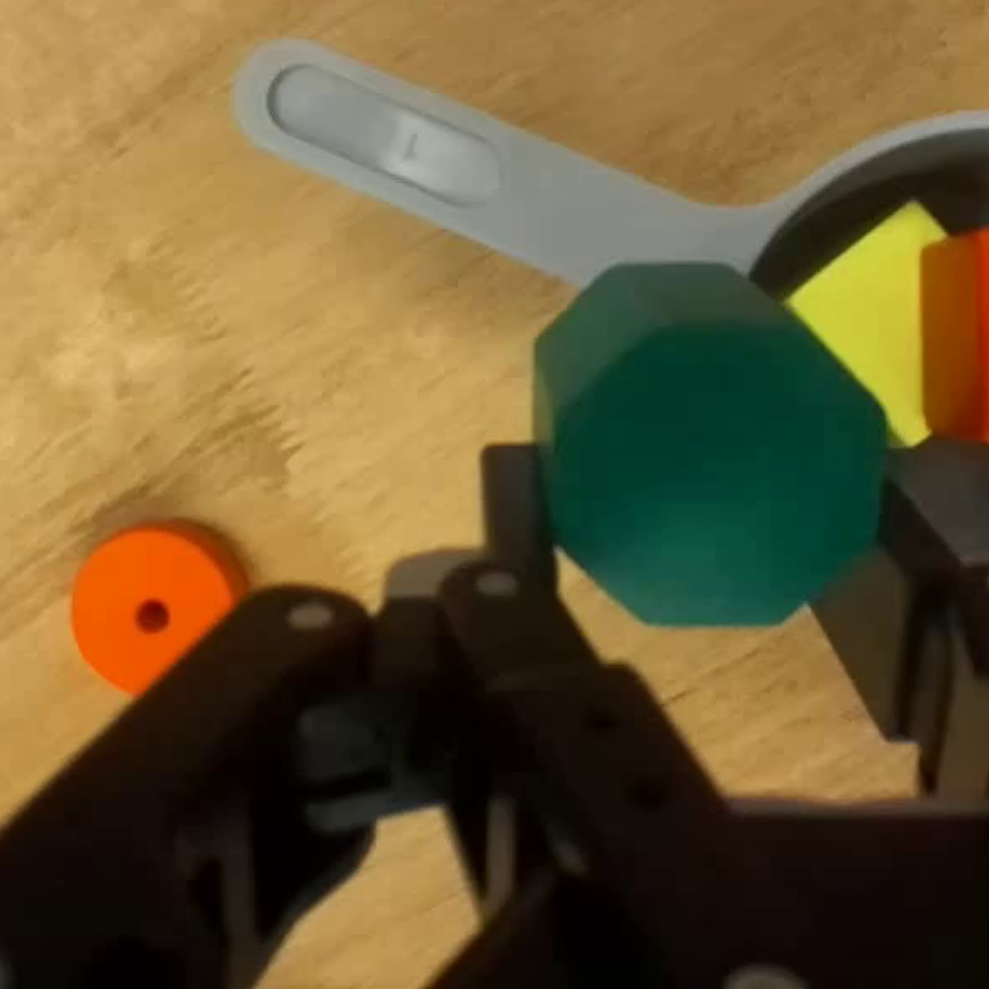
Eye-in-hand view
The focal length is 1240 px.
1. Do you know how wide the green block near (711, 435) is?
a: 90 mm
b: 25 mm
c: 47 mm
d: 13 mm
c
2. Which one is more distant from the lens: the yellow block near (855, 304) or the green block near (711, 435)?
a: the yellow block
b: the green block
a
